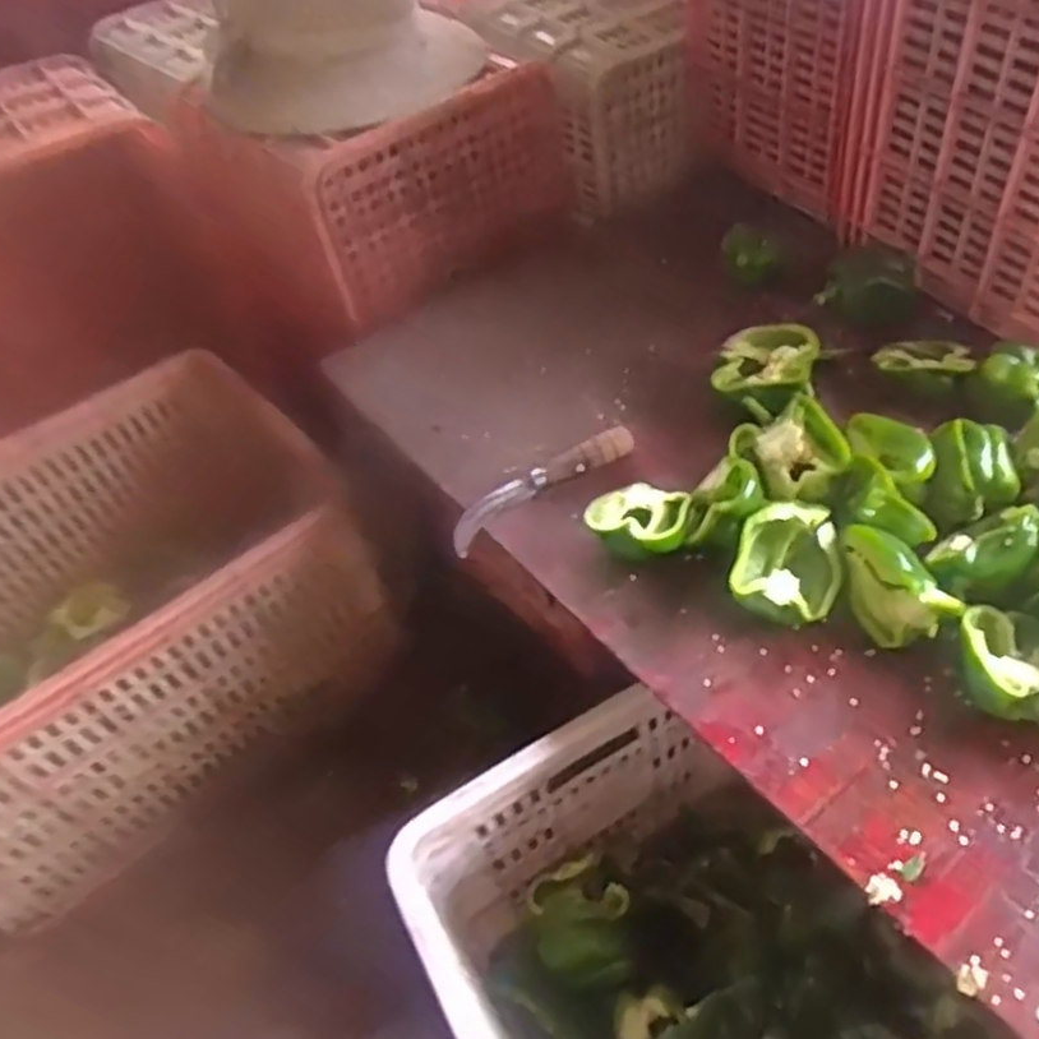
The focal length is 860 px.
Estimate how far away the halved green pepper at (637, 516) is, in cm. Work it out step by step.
Edges: (583, 519), (692, 519)
Physical size ~ 9.1 cm
Size in the image = 692 - 583 = 109 px
Distance = focal length * physical size / size in the image = 860 * 9.1 / 109 = 71.8 cm
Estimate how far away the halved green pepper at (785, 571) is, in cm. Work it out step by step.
Edges: (787, 501), (787, 624)
Physical size ~ 9.6 cm
Size in the image = 624 - 501 = 123 px
Distance = focal length * physical size / size in the image = 860 * 9.6 / 123 = 67.1 cm
